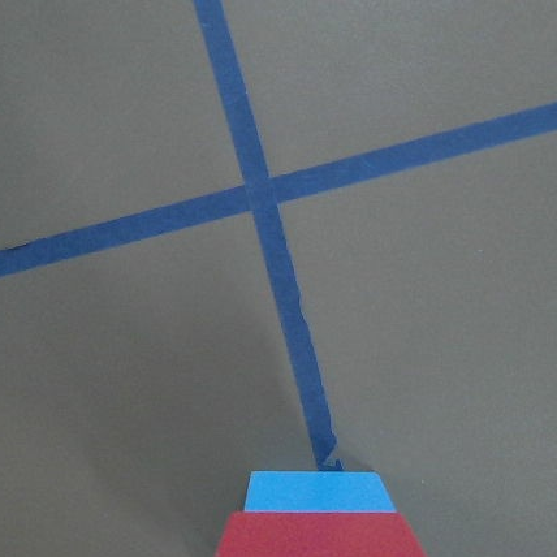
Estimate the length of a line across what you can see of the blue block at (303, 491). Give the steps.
Real span ≈ 4.7 cm
Edges: (247, 491), (385, 491)
Span in the image = 385 − 247 = 138 px
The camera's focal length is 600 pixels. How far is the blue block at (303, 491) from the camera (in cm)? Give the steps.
Distance = focal length × real span / span in the image = 600 × 4.7 / 138 = 20.4 cm
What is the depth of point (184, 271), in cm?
22.9
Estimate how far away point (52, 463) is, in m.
0.234
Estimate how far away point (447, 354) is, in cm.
23.1
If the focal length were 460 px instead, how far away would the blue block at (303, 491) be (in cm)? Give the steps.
Distance = focal length × real span / span in the image = 460 × 4.7 / 138 = 15.7 cm
